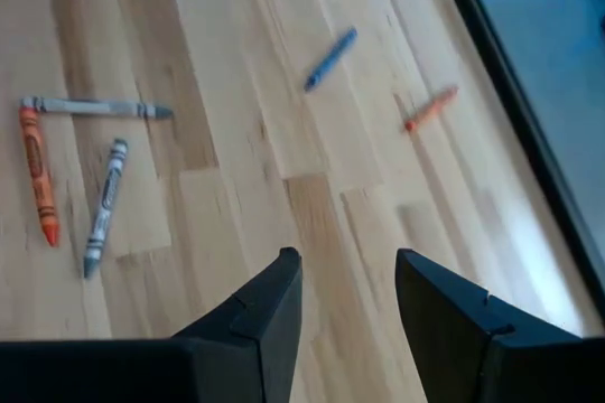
Along the tool axis, the reddish-orange crayon at (28, 115) sits beyond the tool tip by 0.137 meters.
The up/down offset of the reddish-orange crayon at (28, 115) from the tool axis, in the gripper's own frame, is 0.027 meters up.
According to the wrist camera, the blue crayon at (347, 39) sits relative to the claw's center line at 0.080 meters up.
The left/right gap between the gripper fingers and the reddish-orange crayon at (28, 115) measures 0.197 meters left.
From the viewpoint of this photo, the blue crayon at (347, 39) is 0.351 meters away.
